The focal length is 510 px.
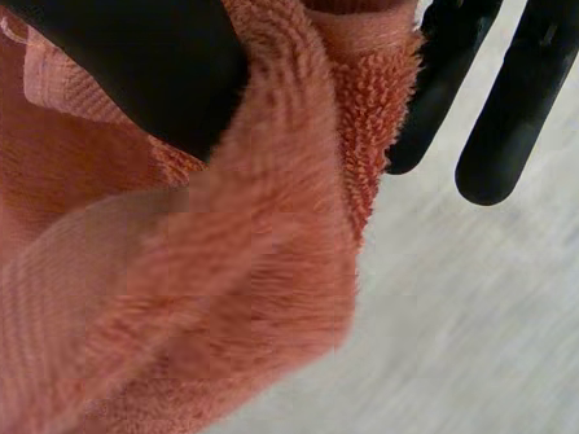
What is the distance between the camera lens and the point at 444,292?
51.1cm

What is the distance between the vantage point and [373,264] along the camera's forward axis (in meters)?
0.531

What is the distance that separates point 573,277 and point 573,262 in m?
0.016

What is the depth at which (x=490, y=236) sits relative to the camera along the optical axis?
0.518 meters

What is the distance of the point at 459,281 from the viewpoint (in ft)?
1.683

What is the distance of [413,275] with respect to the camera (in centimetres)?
51.8

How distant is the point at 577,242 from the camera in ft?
1.693

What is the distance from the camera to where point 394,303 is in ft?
1.676

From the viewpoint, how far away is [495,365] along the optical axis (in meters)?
0.502

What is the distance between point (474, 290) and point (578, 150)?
19.2cm

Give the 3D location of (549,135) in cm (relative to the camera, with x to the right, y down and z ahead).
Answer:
(28.3, -8.8, 52.9)

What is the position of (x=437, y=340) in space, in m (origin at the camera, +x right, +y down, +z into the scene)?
(0.147, 0.122, 0.504)

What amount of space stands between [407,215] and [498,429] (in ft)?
0.745

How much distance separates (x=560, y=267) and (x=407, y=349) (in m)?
0.183

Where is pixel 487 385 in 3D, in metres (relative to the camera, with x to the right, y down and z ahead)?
(0.196, 0.167, 0.499)

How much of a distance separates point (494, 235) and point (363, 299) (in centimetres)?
15.2

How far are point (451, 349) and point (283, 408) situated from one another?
17.3cm

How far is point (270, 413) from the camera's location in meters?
0.488
